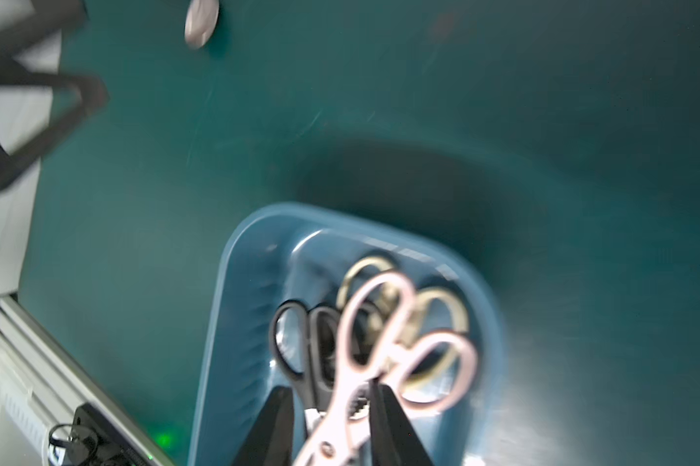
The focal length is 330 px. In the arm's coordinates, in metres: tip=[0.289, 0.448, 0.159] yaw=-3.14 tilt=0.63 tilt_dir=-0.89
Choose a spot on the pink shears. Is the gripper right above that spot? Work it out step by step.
Pink shears: at (381, 341)
Where the gripper would land: (315, 413)
Offset right in the picture ≈ -0.007 m (measured parallel to the ground, though from here the point appears right of the landing spot)
Offset up in the picture ≈ -0.013 m (measured parallel to the ground, though from here the point appears above the landing spot)
Picture right, in the arm's axes = (cos(yaw), sin(yaw)) = (cos(-3.14), sin(-3.14)) = (-1.000, -0.002)
Picture up, in the arm's axes = (-sin(yaw), cos(yaw)) = (0.002, -1.000)
Move = offset right × picture right + offset up × picture up = -0.007 × (-1.000, -0.002) + (-0.013) × (0.002, -1.000) = (0.007, 0.013) m
Target = tip + move = (0.289, 0.448) + (0.007, 0.013) = (0.296, 0.461) m
Length of the move = √(0.007² + 0.013²) = 0.015 m
Lined up (within 0.02 m)? 0.015 < 0.02, so yes
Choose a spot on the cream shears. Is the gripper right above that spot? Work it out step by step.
Cream shears: at (442, 314)
Where the gripper would land: (315, 413)
Offset right in the picture ≈ 0.026 m
Offset up in the picture ≈ 0.000 m
Picture right, in the arm's axes = (cos(yaw), sin(yaw)) = (cos(-3.14), sin(-3.14)) = (-1.000, -0.002)
Picture up, in the arm's axes = (-sin(yaw), cos(yaw)) = (0.002, -1.000)
Move = offset right × picture right + offset up × picture up = 0.026 × (-1.000, -0.002) + 0.000 × (0.002, -1.000) = (-0.026, 0.000) m
Target = tip + move = (0.289, 0.448) + (-0.026, 0.000) = (0.263, 0.448) m
Length of the move = √((-0.026)² + 0.000²) = 0.026 m
Lined up (within 0.02 m)? 0.026 ≥ 0.02, so no
